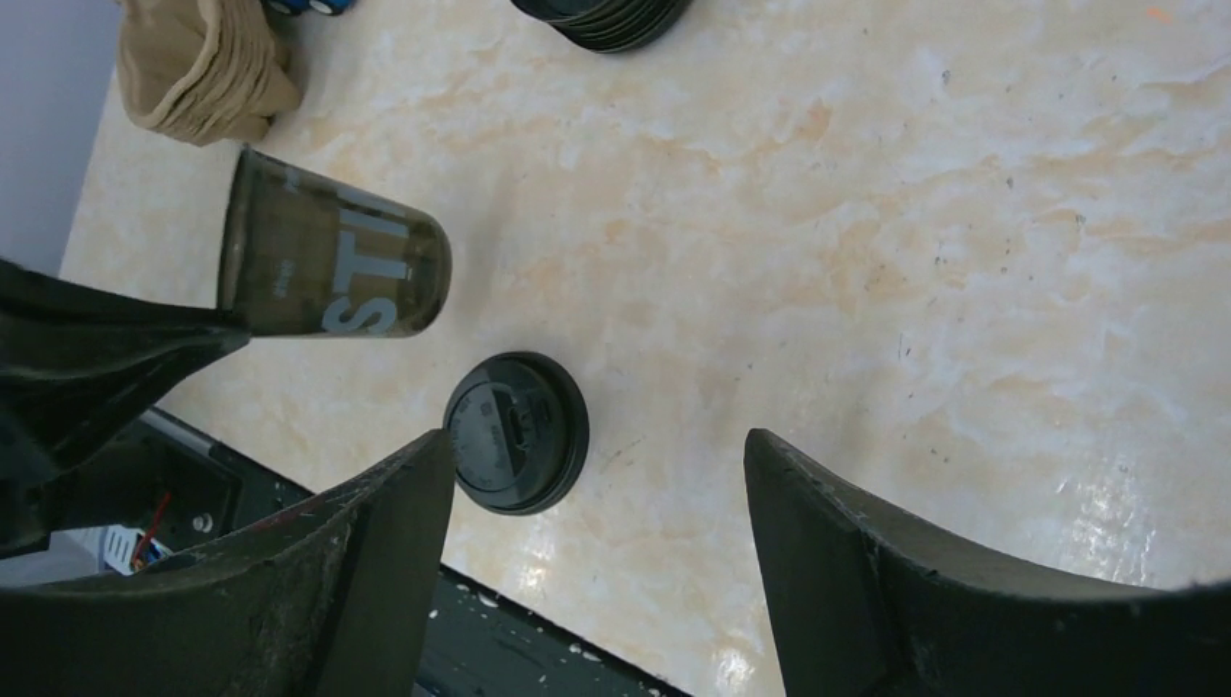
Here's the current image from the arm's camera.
From end to end, how long is the cup?
A) 100 mm
B) 20 mm
C) 59 mm
D) 34 mm
A)

How far away from the viewer does the cup sit?
A) 266 mm
B) 467 mm
A)

How wide does the hand have to open to take the cup?
A) 144 mm
B) 69 mm
B)

